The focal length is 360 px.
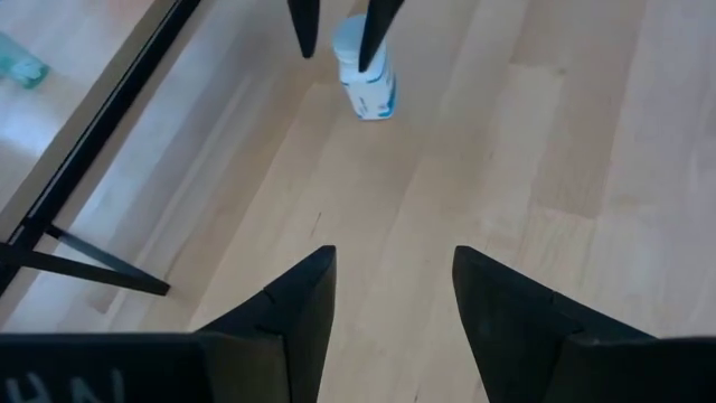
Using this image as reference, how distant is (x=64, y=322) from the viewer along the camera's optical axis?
35.3 centimetres

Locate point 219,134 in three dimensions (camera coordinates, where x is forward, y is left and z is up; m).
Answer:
(0.396, 0.155, 0.077)

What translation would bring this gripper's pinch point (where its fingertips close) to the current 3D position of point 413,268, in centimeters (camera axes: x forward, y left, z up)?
(17.4, -3.0, -3.1)

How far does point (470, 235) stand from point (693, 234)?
144 millimetres

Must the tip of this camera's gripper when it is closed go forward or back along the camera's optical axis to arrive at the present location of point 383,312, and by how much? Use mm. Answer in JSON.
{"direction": "forward", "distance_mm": 167}

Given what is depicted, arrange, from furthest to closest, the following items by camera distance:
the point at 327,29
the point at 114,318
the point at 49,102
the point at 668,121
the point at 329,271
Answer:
the point at 327,29 → the point at 114,318 → the point at 668,121 → the point at 49,102 → the point at 329,271

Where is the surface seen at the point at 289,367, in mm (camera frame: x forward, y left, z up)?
(67, 14, -30)

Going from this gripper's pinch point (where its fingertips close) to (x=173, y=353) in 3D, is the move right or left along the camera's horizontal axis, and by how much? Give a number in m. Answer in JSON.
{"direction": "left", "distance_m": 0.028}

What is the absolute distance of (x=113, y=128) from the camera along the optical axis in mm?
446

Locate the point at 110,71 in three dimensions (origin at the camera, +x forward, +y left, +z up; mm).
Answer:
(245, 172, 92)

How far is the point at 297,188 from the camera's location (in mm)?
342

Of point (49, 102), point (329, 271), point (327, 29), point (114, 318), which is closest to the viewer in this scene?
point (329, 271)

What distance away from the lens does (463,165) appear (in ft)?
1.00

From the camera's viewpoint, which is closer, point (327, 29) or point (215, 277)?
point (215, 277)

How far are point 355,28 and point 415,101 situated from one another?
0.09m

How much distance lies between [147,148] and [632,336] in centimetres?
47.3

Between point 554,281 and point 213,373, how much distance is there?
0.865 feet

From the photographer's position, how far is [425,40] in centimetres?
36.8

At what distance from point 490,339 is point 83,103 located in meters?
0.28

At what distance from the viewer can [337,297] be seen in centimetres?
29.1

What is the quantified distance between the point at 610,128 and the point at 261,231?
306 millimetres

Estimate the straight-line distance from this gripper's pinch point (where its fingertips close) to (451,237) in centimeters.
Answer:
18.5

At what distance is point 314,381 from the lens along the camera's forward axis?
8.7 cm

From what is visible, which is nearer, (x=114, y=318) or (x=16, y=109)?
(x=16, y=109)

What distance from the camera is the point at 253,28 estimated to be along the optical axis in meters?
0.45

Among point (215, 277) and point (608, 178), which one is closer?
point (608, 178)

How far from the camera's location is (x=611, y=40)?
31.2 cm
